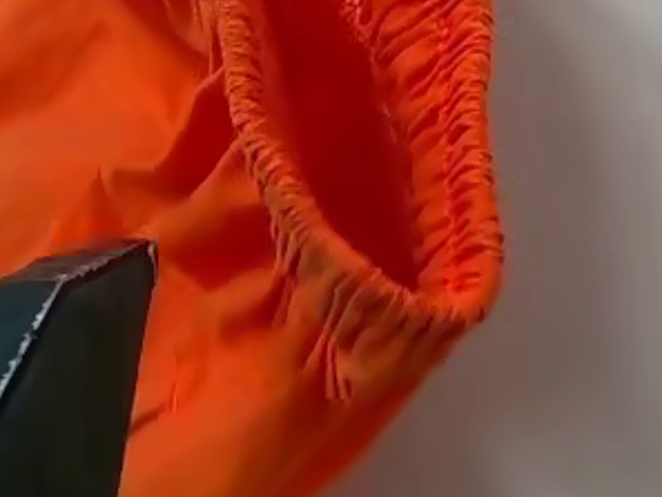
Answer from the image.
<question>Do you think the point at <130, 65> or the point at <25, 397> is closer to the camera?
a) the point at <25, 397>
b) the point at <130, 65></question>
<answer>a</answer>
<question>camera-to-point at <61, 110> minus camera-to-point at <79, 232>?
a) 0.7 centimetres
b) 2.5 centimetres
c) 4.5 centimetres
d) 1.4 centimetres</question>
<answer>c</answer>
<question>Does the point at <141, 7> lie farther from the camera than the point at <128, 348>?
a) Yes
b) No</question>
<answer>a</answer>
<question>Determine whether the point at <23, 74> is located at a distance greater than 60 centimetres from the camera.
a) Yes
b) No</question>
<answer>b</answer>
